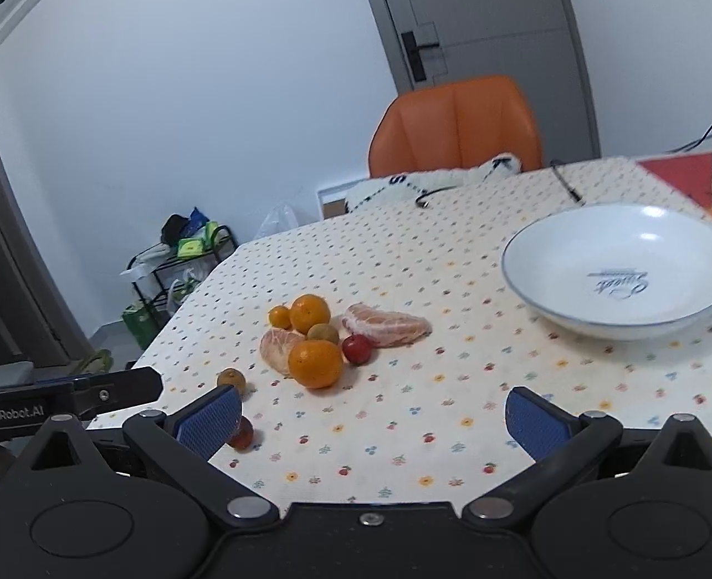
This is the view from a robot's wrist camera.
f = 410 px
How far back from the lens is point (153, 123)? In cm, please. Just the number. 187.0
Which sits further from the lens, point (565, 525) or point (286, 177)? point (286, 177)
Tell me the distance between the camera and point (562, 379). In cm, please. Just the number. 25.0
How far does point (211, 308) lie from the point of view of this shot? In cm, please. Just the number. 54.2
Which is at a greater distance from the camera, point (270, 58) or point (376, 186)? point (270, 58)
Give me the direct distance from point (211, 308) to point (376, 186). In cm, please. Just the number. 66.0
